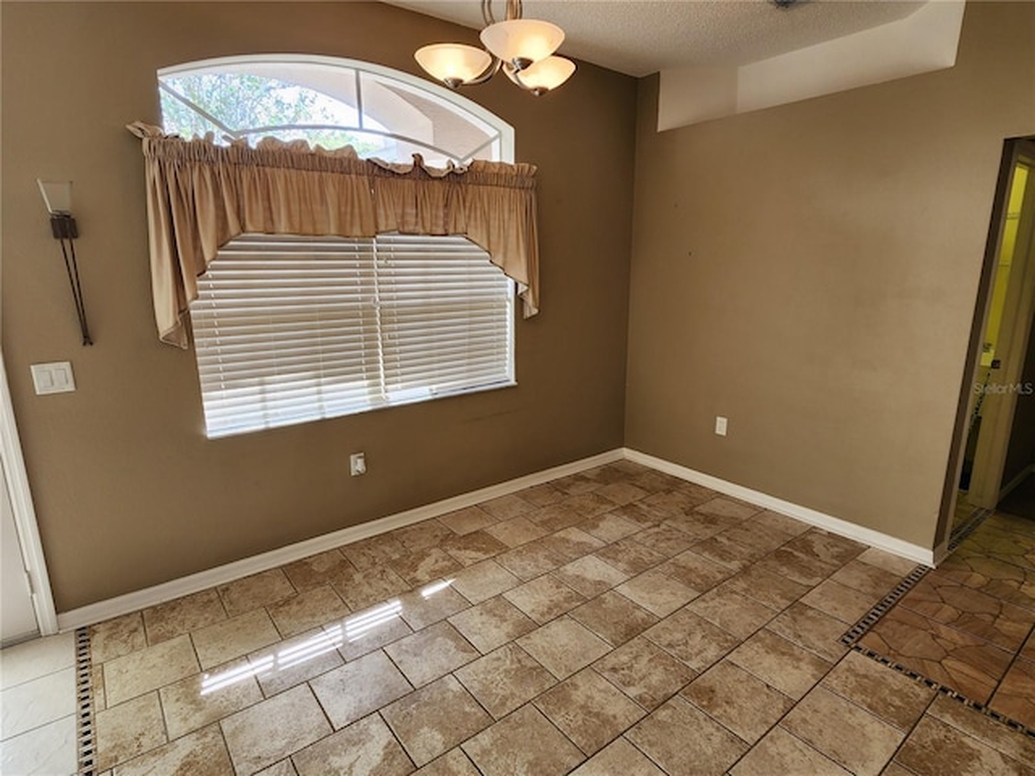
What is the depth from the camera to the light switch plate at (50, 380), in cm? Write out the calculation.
Edges: (32, 378), (74, 378)
Real size parallel to the image plane ~ 17.6 cm
Size in pixels = 74 - 32 = 42 px
Focal length ~ 550 px
Distance from the camera = focal length * real size / size in pixels = 550 * 17.6 / 42 = 230.5 cm
